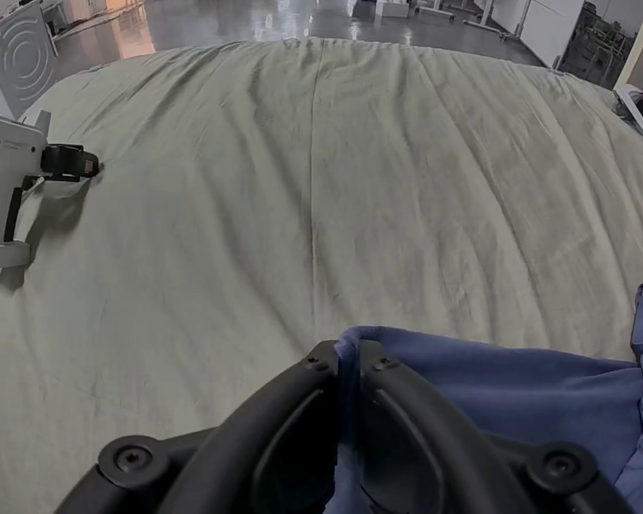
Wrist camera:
pixel x=322, y=285 camera distance:
250 millimetres
pixel x=446, y=16 camera distance:
2423 millimetres
pixel x=95, y=133 camera distance:
390 millimetres
pixel x=514, y=195 camera distance:
307 millimetres
pixel x=430, y=220 camera distance:
286 millimetres
